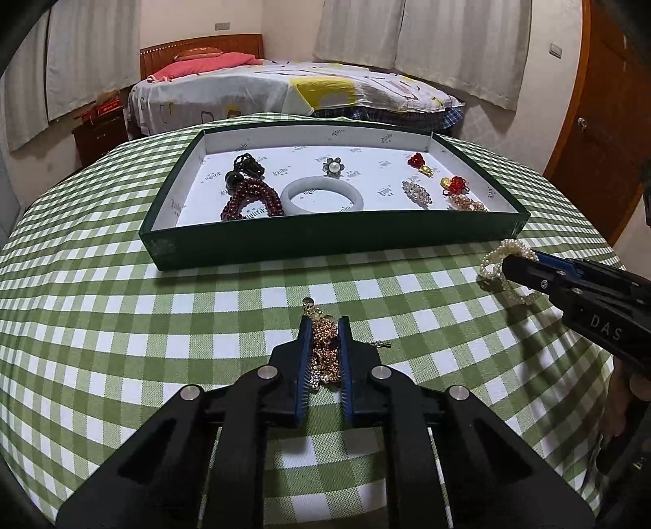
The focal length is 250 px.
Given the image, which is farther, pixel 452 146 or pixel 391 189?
pixel 452 146

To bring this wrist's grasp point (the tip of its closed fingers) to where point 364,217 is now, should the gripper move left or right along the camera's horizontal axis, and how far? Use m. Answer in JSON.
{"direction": "right", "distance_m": 0.024}

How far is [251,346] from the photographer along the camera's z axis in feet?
0.401

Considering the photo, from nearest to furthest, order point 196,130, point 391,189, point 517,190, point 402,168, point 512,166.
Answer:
point 391,189 → point 402,168 → point 517,190 → point 196,130 → point 512,166

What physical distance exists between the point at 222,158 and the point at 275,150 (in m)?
0.068

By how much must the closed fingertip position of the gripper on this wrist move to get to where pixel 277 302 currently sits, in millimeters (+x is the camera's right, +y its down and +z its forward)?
(-28, -12, 12)

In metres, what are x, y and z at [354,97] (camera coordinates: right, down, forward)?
(0.081, -0.459, 0.588)

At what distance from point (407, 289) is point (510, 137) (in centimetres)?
177.5

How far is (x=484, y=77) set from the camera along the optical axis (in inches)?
39.93

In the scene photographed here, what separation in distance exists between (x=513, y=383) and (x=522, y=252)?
0.091 m

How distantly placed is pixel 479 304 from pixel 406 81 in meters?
1.502

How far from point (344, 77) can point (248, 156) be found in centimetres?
77.2

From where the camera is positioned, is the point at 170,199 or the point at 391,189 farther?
the point at 391,189

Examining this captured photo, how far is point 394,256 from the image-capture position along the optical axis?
0.582 ft

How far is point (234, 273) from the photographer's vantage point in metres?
0.155

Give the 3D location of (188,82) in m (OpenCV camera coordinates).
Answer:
(-0.555, -0.727, 0.701)

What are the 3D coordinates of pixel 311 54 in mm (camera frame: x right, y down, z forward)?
(-134, -1953, 1750)

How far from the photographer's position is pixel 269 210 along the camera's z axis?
7.47 inches

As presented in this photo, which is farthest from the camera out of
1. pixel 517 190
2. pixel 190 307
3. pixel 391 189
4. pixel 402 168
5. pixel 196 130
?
pixel 196 130

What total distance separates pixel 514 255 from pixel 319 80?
0.588 metres

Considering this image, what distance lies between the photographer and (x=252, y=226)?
0.451 ft

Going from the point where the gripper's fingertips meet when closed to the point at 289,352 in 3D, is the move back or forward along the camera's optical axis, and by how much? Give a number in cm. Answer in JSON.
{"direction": "back", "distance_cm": 4.3}

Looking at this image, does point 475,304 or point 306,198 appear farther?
point 306,198

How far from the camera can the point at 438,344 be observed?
0.427ft

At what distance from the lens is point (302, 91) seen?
47.3 centimetres

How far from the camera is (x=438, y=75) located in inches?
47.04

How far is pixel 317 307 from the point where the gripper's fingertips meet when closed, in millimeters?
16
